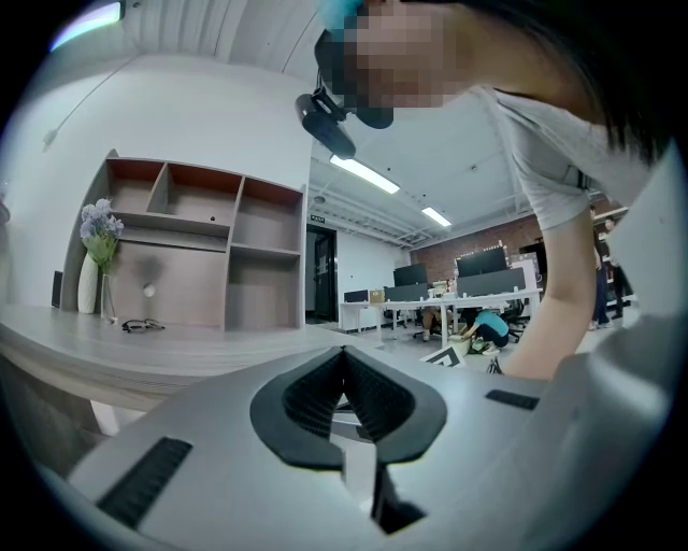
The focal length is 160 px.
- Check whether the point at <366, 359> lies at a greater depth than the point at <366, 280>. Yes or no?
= no
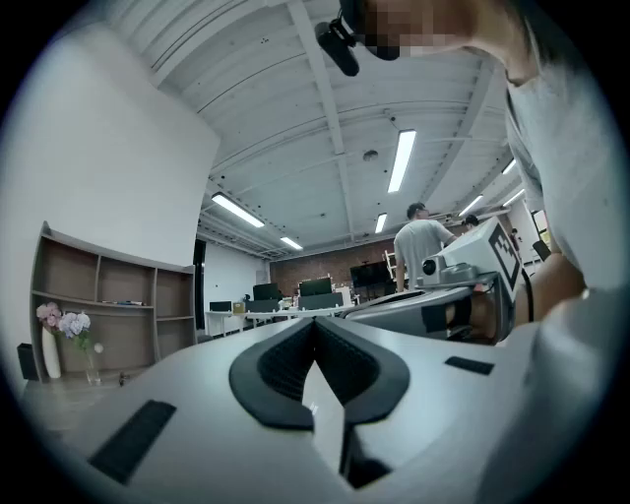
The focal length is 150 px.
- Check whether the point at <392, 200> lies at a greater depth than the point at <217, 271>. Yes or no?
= no
